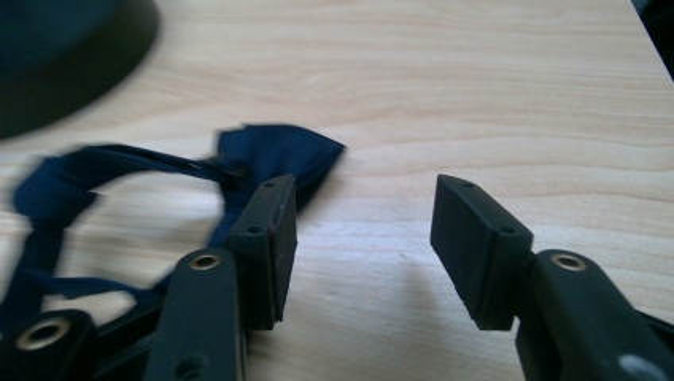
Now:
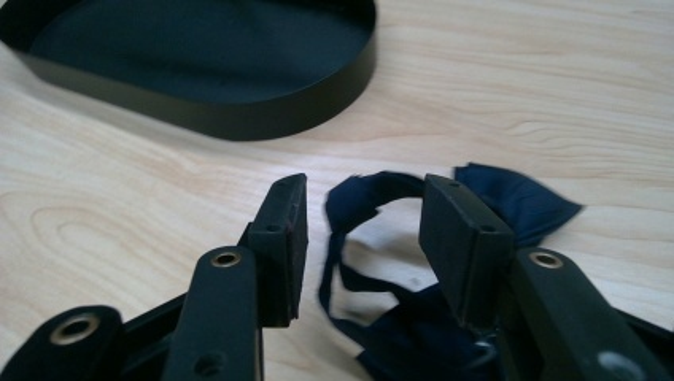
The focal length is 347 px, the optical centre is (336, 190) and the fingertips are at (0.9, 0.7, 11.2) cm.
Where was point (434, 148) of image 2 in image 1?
[211, 116]
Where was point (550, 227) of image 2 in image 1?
[319, 178]
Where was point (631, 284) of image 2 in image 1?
[402, 221]
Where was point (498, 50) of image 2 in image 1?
[291, 6]
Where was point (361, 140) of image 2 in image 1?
[129, 121]
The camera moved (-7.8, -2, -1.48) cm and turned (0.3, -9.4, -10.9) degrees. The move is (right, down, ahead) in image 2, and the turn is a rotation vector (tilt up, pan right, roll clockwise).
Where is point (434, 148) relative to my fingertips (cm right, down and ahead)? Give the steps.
In image 1: (211, 116)
Lens distortion: small
Without the rotation = (211, 116) rotated by (-0.3, 9.4, 10.9) degrees = (287, 105)
Shift in x = 287 − 434 = -147 px
Pixels from centre = 287 − 336 = -49 px
Depth = (focal length × move right − pixels from centre × move ahead) ÷ shift = (347 × (-7.8) − (-49) × (-1.48)) ÷ (-147) = (-2706.6 − 72.52) ÷ (-147) = -2779.12 ÷ (-147) = 18.9 cm
Right of the camera = (x − centre x) × depth ÷ focal length = (434 − 336) × 18.9 ÷ 347 = 5.3 cm
Down from the camera = (y − centre y) × depth ÷ focal length = (148 − 190) × 18.9 ÷ 347 = -2.3 cm
From the fingertips = (right, down, depth) − fingertips = (5.3, -2.3, 18.9) − (0.9, 0.7, 11.2) = (4.4, -3.0, 7.7) cm
Between the fingers? no
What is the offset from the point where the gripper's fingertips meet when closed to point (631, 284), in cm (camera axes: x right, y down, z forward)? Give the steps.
In image 1: (402, 221)
Lens distortion: small
Without the rotation = (402, 221) rotated by (-0.3, 9.4, 10.9) degrees = (455, 242)
Shift in x = 455 − 631 = -176 px
Pixels from centre = 455 − 336 = 119 px
Depth = (focal length × move right − pixels from centre × move ahead) ÷ shift = (347 × (-7.8) − 119 × (-1.48)) ÷ (-176) = (-2706.6 − (-176.12)) ÷ (-176) = -2530.48 ÷ (-176) = 14.4 cm
Right of the camera ≈ 12.4 cm
Down from the camera ≈ 4.0 cm
From the fingertips = (right, down, depth) − fingertips = (12.4, 4.0, 14.4) − (0.9, 0.7, 11.2) = (11.5, 3.3, 3.2) cm
Between the fingers? no
